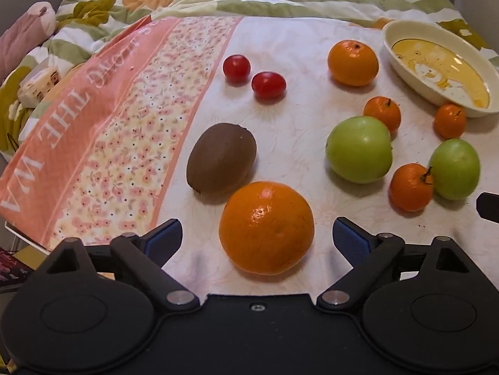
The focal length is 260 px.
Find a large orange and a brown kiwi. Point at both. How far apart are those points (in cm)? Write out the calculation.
Large orange: at (266, 228), depth ≈ 14.5 cm
Brown kiwi: at (222, 159), depth ≈ 19.6 cm
Difference across the image ≈ 5.0 cm
Depth difference = 19.6 - 14.5 = 5.1 cm
Total distance = √(difference across the image² + depth difference²) = √(5.0² + 5.1²) = 7.1 cm
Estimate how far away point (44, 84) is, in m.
0.571
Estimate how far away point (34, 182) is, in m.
0.185
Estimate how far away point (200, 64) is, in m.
0.317
